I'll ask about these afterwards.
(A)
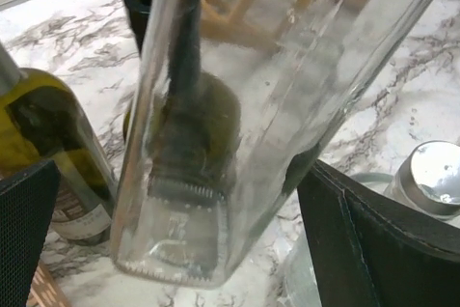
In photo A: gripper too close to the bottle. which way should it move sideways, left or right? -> Right.
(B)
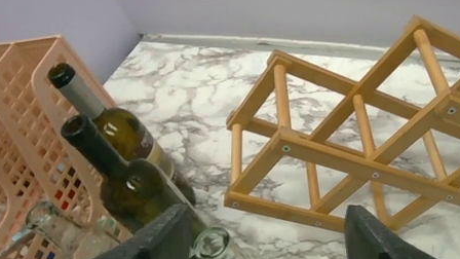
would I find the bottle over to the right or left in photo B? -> Left.
